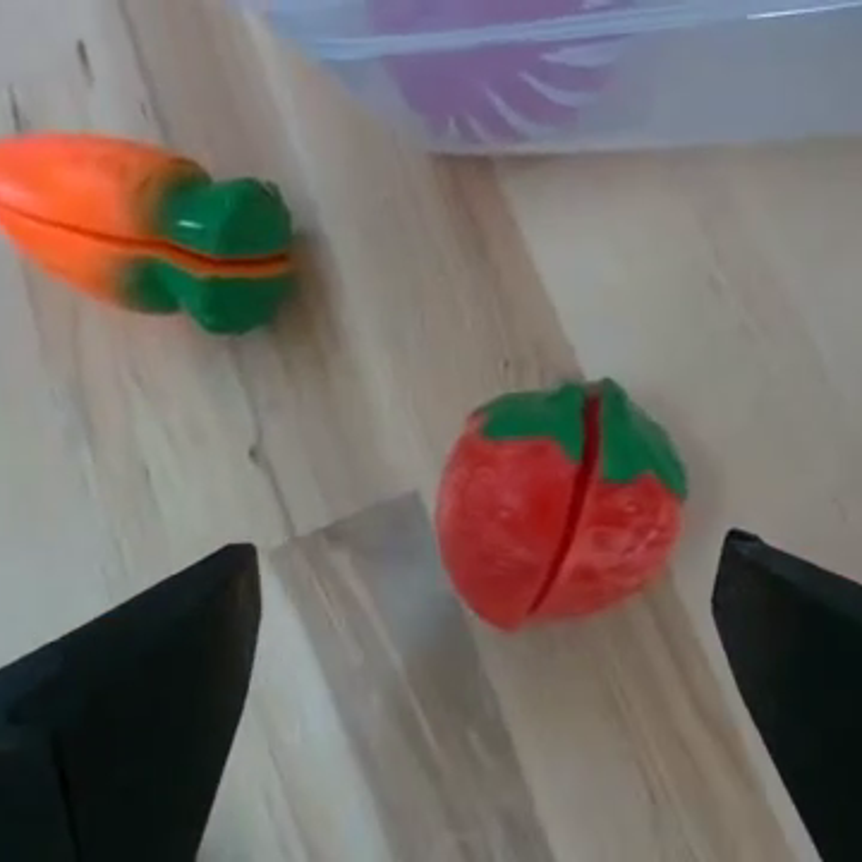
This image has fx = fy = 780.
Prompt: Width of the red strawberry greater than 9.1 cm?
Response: No.

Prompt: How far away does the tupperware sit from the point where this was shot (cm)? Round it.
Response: 13 cm.

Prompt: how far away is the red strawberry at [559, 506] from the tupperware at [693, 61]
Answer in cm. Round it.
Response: 8 cm.

